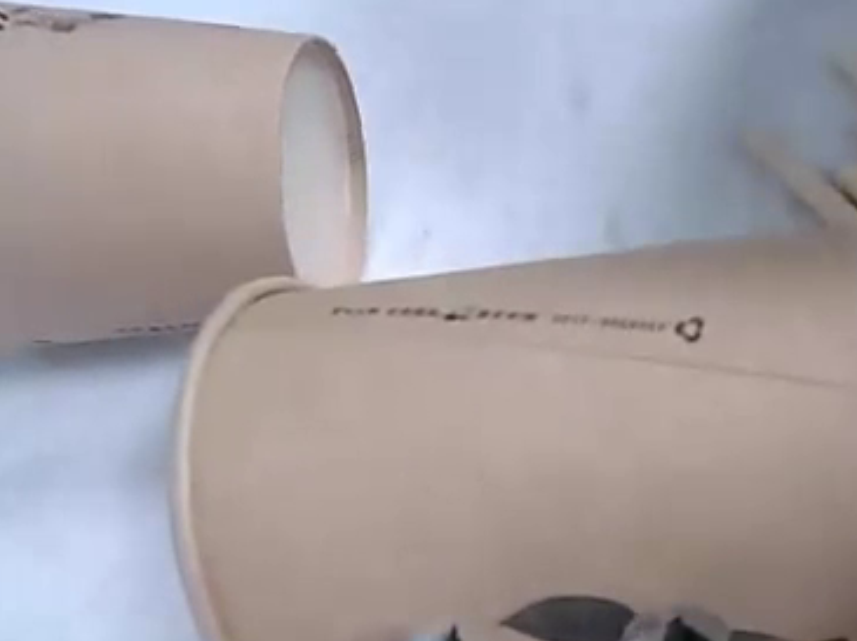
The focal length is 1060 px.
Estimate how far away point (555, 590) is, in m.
0.130
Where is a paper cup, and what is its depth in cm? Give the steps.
Pixel: (8, 172)
Opposite edges: (69, 10), (69, 339)
Size in pixels = 339 - 10 = 329 px
True size: about 5.7 cm
Depth = focal length * true size / size in pixels = 1060 * 5.7 / 329 = 18.4 cm
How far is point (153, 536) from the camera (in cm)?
20.4
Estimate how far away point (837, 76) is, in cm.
20.5
